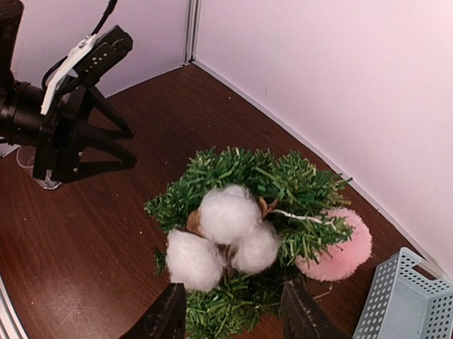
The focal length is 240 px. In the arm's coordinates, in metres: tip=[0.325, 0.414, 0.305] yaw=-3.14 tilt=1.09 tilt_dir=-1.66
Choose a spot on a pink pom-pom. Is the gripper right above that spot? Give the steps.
Pink pom-pom: at (340, 251)
Spot straight below the gripper: (219, 306)
Gap right in the picture ≈ 0.078 m
Gap up in the picture ≈ 0.030 m
Picture right, in the arm's axes = (cos(yaw), sin(yaw)) = (cos(-3.14), sin(-3.14)) = (-1.000, -0.002)
Picture up, in the arm's axes = (-sin(yaw), cos(yaw)) = (0.002, -1.000)
Move = gap right × picture right + gap up × picture up = 0.078 × (-1.000, -0.002) + 0.030 × (0.002, -1.000) = (-0.078, -0.030) m
Target = tip + move = (0.325, 0.414) + (-0.078, -0.030) = (0.247, 0.384) m
Distance to move = √((-0.078)² + (-0.030)²) = 0.084 m
Lined up (within 0.02 m)? 0.084 ≥ 0.02, so no
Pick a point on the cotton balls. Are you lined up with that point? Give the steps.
Cotton balls: at (226, 215)
Spot straight below the gripper: (219, 306)
Gap right in the picture ≈ -0.002 m
Gap up in the picture ≈ 0.041 m
Picture right, in the arm's axes = (cos(yaw), sin(yaw)) = (cos(-3.14), sin(-3.14)) = (-1.000, -0.002)
Picture up, in the arm's axes = (-sin(yaw), cos(yaw)) = (0.002, -1.000)
Move = gap right × picture right + gap up × picture up = -0.002 × (-1.000, -0.002) + 0.041 × (0.002, -1.000) = (0.002, -0.041) m
Target = tip + move = (0.325, 0.414) + (0.002, -0.041) = (0.327, 0.373) m
Distance to move = √(0.002² + (-0.041)²) = 0.041 m
Lined up (within 0.02 m)? 0.041 ≥ 0.02, so no
